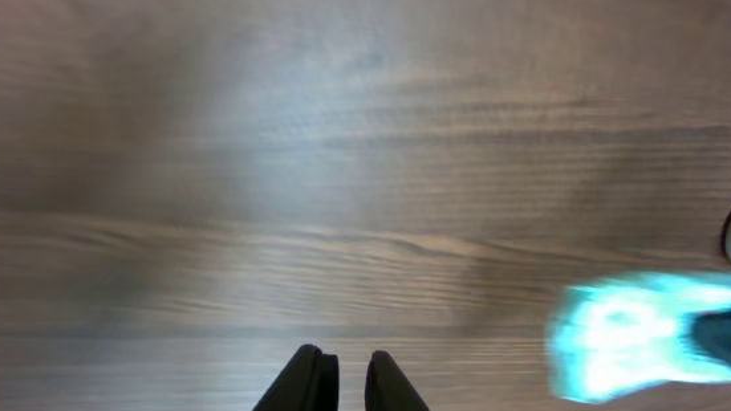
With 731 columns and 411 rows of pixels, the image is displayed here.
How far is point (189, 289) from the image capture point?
27.6 cm

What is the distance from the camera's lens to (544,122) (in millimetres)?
345

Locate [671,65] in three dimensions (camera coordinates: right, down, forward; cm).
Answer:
(25.9, -11.8, 37.7)

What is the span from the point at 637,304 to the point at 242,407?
0.868 feet

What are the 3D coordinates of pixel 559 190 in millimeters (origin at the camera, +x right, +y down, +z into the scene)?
(158, -12, 360)

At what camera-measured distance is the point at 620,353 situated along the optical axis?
0.254 metres

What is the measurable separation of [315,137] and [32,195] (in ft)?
0.560

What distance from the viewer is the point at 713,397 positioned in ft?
1.543

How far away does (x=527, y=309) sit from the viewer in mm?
369

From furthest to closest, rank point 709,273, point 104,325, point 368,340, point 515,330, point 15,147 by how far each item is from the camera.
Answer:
point 709,273, point 515,330, point 368,340, point 104,325, point 15,147

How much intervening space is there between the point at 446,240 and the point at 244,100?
0.178 m

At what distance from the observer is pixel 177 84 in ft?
0.836

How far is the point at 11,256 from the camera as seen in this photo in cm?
23.9

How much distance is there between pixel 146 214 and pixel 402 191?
17.2cm

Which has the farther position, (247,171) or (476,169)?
(476,169)

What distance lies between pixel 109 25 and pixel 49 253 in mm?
138

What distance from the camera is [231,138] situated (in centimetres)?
27.0

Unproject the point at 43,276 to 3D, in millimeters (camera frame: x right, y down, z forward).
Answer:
(-193, 43, 246)

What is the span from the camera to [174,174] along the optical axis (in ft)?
0.859

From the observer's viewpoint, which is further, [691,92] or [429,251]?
[691,92]

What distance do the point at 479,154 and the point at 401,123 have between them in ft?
0.224

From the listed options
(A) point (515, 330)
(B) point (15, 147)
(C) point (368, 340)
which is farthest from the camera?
(A) point (515, 330)

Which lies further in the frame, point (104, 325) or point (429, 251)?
point (429, 251)
